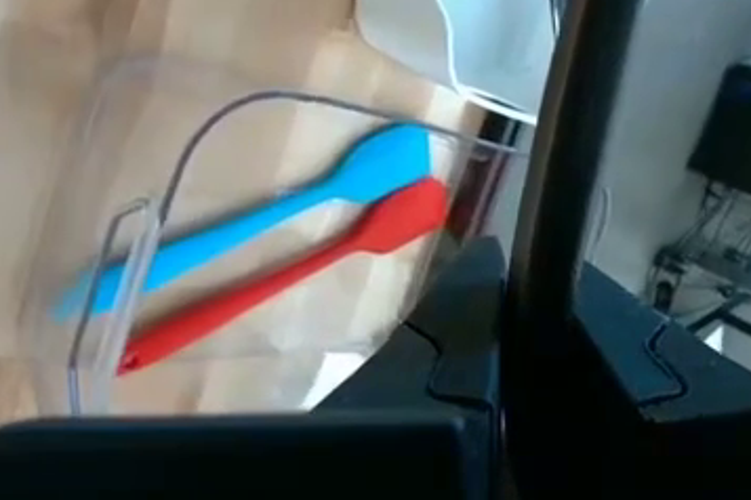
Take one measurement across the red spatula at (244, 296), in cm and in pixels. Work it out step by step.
Physical size: about 19.9 cm
Opposite edges: (123, 357), (446, 196)
Apparent size = sqrt((446 - 123)^2 + (357 - 196)^2) = 361 px
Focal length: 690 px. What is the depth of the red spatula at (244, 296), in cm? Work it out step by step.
Distance from the camera = focal length * physical size / apparent size = 690 * 19.9 / 361 = 38.0 cm
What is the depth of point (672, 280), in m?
2.869
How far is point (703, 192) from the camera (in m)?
2.900
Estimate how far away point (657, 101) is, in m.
2.388
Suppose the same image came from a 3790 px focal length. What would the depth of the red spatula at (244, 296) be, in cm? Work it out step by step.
Distance from the camera = focal length * physical size / apparent size = 3790 * 19.9 / 361 = 208.9 cm
